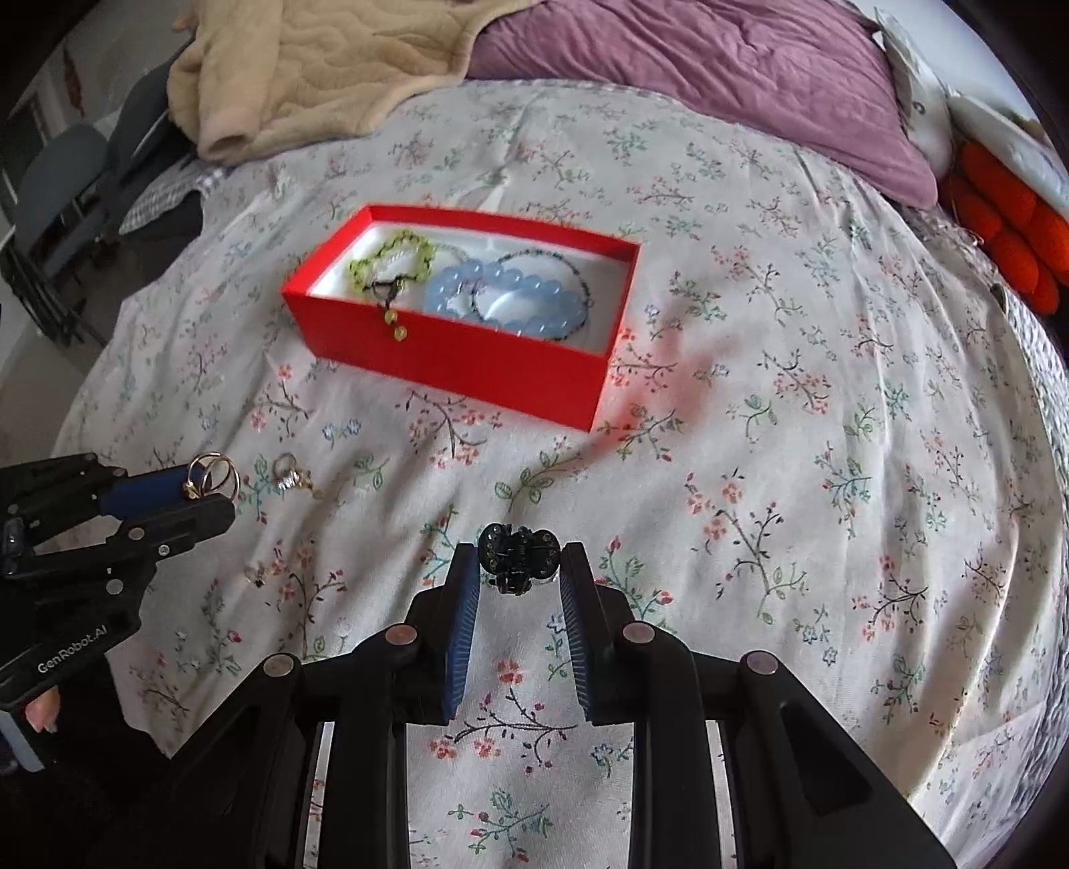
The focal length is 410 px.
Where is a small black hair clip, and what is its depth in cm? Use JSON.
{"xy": [518, 553], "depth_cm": 13.3}
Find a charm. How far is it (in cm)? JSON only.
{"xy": [290, 476], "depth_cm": 20.0}
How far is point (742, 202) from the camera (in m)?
0.29
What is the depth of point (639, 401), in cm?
21.7
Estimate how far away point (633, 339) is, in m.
0.24
